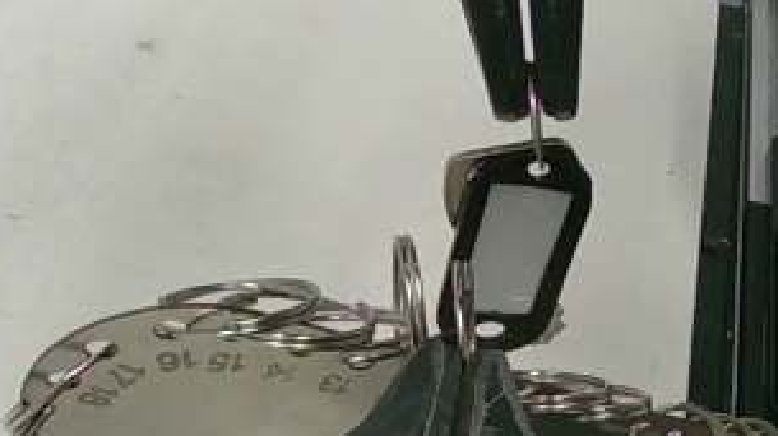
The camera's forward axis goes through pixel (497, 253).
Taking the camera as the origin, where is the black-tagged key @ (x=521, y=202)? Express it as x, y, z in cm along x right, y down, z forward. (0.4, -0.9, 16.8)
